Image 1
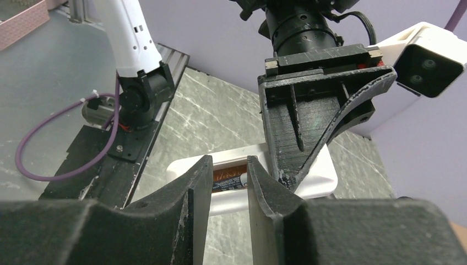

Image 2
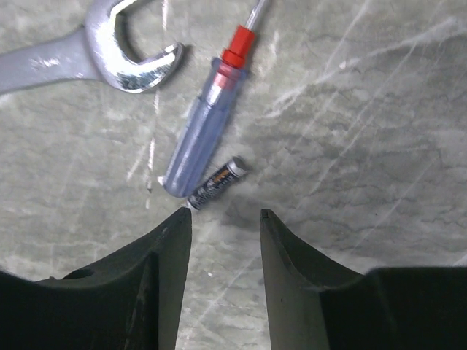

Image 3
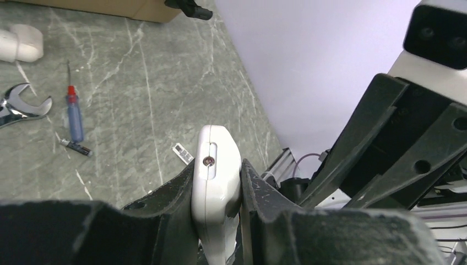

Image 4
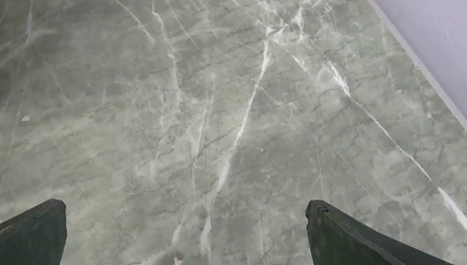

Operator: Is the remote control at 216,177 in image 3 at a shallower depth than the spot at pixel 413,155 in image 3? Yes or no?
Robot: yes
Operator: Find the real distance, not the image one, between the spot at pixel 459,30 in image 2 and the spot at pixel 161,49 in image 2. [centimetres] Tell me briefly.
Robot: Looks like 12.6 cm.
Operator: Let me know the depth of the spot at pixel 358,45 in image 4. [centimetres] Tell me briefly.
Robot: It's about 30.9 cm away.
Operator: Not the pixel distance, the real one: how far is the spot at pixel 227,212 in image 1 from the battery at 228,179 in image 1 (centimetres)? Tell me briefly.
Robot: Estimated: 2.5 cm.
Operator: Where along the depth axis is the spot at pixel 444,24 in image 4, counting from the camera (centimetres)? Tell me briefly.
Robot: Maybe 31.6 cm.
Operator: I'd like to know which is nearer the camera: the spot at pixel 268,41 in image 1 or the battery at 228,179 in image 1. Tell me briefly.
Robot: Pretty sure it's the battery at 228,179 in image 1.
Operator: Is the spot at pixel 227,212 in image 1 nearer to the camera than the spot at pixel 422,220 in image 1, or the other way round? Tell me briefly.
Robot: The spot at pixel 422,220 in image 1 is in front.
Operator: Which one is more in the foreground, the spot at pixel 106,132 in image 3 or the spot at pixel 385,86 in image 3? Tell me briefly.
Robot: The spot at pixel 385,86 in image 3 is in front.
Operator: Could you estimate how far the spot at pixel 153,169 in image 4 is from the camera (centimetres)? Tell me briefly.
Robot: Depth: 24.0 cm.
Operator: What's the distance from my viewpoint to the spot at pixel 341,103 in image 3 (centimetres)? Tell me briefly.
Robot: 71.8 cm.
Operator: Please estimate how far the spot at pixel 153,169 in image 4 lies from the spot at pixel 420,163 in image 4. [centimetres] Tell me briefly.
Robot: About 16.1 cm.
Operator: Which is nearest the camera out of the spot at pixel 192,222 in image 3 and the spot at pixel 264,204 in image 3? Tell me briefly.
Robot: Pretty sure it's the spot at pixel 264,204 in image 3.
